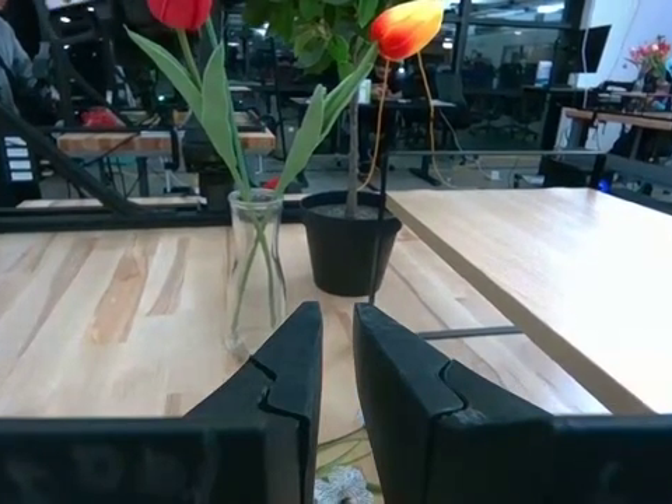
Q: In three-dimensional space, how far apart are the spot at pixel (522, 94) and the spot at pixel (501, 31)? (in inches) Tell me briefly.
A: Straight line: 26.7 inches.
Q: Report the depth value at the spot at pixel (422, 165). (in inches) Tell me briefly.
A: About 184.4 inches from the camera.
Q: how far between the spot at pixel (462, 258) and the spot at pixel (343, 41)
(in inches) Tell me briefly.
A: Close to 9.4 inches.
Q: Find the real distance, not the image one, between the spot at pixel (256, 396) and the spot at pixel (455, 303). (in inches) Answer in a sentence.
A: It comes to 19.3 inches.
